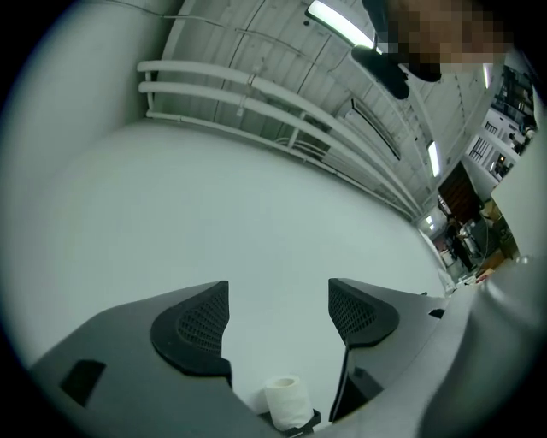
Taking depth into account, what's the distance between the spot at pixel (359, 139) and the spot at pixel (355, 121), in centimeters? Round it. ~20 cm
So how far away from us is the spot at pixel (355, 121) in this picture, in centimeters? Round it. ~102 cm
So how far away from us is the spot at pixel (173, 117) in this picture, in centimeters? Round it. ~71 cm
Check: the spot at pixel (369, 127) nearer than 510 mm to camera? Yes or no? no
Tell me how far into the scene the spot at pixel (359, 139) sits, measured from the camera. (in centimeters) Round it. ~108 cm
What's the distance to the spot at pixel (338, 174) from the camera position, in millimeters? ~1328 mm
